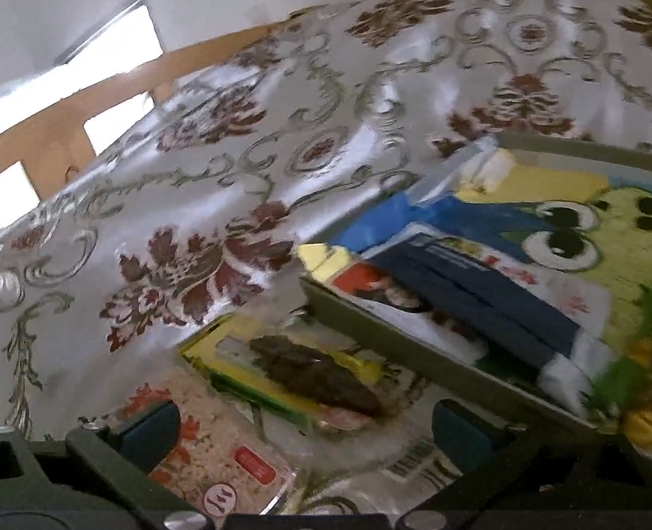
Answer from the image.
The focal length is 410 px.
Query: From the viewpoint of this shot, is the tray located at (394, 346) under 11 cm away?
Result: No
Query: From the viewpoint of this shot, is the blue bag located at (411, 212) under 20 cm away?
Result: No
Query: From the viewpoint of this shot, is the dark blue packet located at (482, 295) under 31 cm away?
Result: Yes
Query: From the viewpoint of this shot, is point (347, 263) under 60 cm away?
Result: Yes
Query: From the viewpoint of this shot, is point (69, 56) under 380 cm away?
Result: Yes
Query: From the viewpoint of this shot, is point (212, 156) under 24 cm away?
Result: No
